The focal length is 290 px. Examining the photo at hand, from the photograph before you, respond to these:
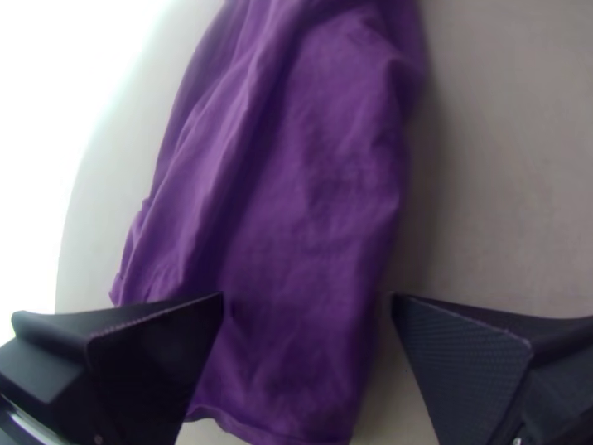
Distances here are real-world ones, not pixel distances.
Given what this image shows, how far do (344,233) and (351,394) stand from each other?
2.51 inches

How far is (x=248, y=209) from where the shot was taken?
116 millimetres

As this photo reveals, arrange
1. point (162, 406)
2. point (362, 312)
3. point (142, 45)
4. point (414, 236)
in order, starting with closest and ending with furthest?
point (162, 406) → point (362, 312) → point (414, 236) → point (142, 45)

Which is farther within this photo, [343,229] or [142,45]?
[142,45]

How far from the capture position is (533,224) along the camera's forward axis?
0.095 metres

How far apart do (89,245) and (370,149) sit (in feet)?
0.960

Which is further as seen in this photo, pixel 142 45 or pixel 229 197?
pixel 142 45

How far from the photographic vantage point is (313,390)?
0.319 ft

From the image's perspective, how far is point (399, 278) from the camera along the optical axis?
119 mm

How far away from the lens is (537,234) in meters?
0.094

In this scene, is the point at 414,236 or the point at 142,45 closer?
the point at 414,236

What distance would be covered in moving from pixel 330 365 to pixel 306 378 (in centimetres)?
1.1

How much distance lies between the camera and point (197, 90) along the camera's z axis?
0.576 feet

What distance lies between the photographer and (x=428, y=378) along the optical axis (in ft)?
0.249

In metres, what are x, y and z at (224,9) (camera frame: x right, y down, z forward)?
(-0.059, -0.171, 0.178)

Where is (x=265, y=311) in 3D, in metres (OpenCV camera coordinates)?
(-0.012, 0.035, 0.109)

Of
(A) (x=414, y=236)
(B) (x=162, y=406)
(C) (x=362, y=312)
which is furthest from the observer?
(A) (x=414, y=236)

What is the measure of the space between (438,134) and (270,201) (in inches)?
3.38

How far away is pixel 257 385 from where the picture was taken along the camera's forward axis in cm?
10.2

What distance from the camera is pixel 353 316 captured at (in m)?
0.098

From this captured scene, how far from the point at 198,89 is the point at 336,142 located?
12.6 cm

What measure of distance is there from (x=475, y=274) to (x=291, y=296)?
0.079 metres

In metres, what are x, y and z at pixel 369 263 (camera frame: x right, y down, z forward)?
(0.026, 0.015, 0.099)
